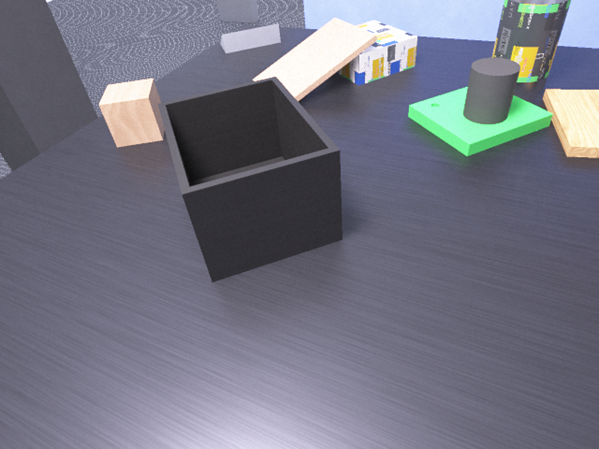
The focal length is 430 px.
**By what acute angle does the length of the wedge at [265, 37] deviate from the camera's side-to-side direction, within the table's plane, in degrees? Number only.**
18

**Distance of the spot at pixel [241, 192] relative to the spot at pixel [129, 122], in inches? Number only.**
10.3

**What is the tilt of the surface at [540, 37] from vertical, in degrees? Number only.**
0

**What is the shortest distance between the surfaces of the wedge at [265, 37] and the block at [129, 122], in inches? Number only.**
8.6

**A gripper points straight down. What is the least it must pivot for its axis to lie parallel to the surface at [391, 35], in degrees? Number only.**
90

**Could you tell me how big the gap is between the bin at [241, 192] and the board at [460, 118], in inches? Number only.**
6.0

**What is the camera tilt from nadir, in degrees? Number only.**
48

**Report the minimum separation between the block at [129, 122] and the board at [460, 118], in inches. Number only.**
11.3

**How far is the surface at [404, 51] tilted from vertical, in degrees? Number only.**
0

